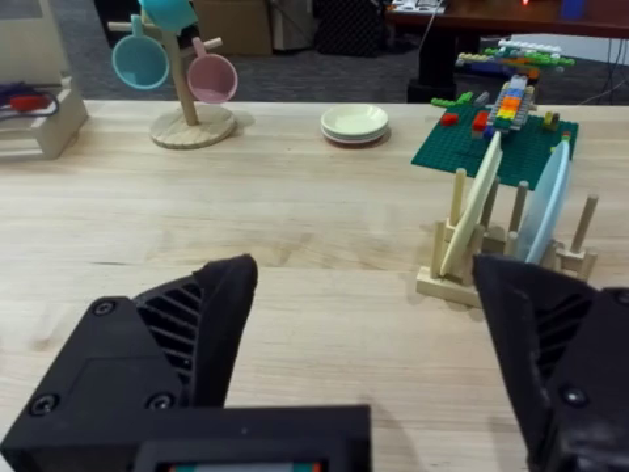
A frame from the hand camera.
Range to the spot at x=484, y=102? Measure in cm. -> 59.6 cm
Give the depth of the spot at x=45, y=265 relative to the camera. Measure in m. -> 0.437 m
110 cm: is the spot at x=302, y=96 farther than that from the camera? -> yes
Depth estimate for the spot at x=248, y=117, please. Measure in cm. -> 62.4 cm
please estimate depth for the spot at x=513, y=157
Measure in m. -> 0.509 m
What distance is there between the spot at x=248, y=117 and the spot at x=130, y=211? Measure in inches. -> 8.3 in
